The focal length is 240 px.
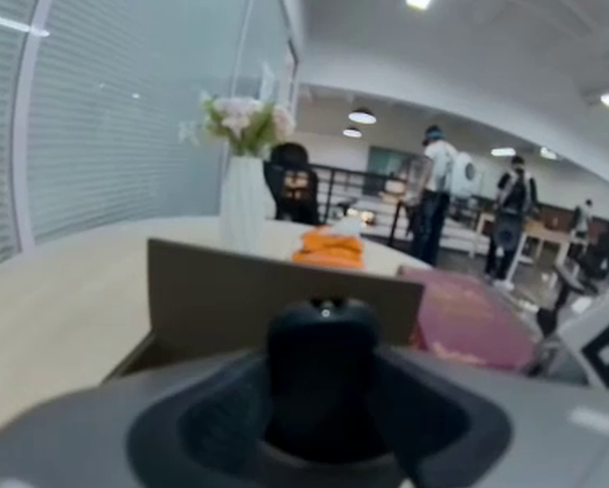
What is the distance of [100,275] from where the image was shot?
358 mm

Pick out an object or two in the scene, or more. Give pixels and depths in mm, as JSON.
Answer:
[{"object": "black remote control", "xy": [320, 373], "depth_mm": 89}, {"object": "open-topped container", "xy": [217, 286], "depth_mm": 129}]

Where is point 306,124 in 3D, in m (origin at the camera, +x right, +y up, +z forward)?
(0.011, 2.122, 3.991)

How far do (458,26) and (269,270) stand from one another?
423.0cm

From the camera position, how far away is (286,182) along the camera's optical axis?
1.551 metres

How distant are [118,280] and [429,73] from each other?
378.3 cm

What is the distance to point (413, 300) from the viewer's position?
0.116 m

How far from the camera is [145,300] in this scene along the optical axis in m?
0.324

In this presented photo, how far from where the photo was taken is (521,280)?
9.633 ft

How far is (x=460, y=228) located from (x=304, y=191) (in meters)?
3.548

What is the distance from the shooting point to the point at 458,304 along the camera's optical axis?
31.6 centimetres

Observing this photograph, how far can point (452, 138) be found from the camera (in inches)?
148.73

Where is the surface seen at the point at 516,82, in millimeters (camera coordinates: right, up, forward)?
(3114, 2375, 2370)

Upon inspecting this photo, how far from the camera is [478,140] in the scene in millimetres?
3717

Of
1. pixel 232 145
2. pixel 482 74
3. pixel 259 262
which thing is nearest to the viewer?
pixel 259 262

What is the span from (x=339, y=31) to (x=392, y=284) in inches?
145.29

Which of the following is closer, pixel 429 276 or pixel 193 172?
pixel 429 276

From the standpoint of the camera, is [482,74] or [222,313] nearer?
[222,313]
